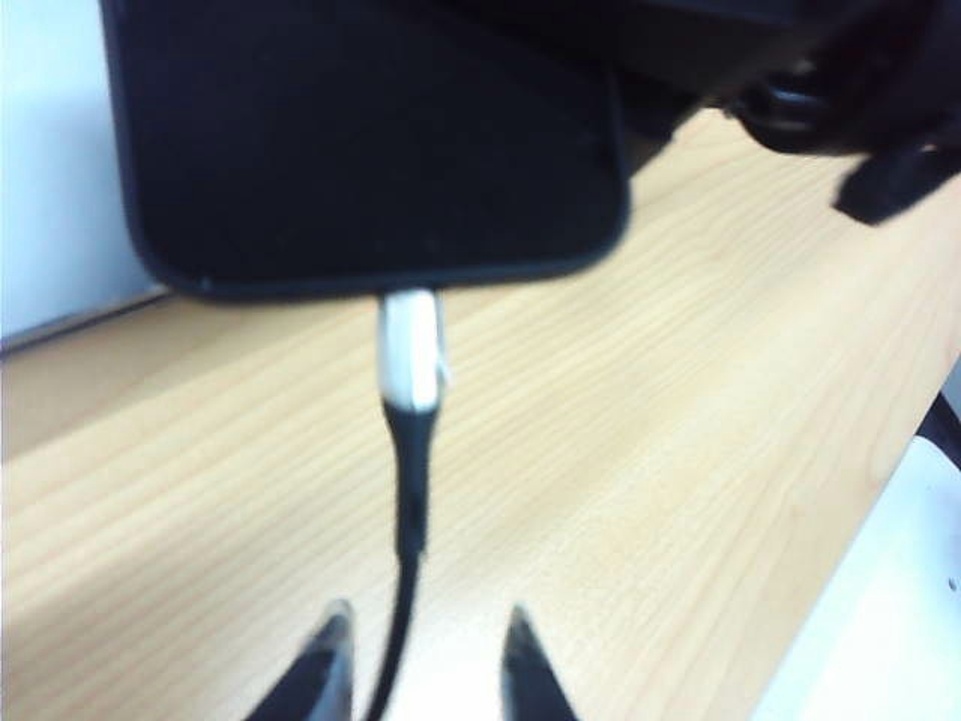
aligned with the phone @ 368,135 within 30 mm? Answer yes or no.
No
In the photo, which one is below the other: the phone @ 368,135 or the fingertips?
The fingertips appear below the phone @ 368,135 in the photo.
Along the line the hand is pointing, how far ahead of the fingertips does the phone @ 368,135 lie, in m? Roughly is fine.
The phone @ 368,135: 0.05 m.
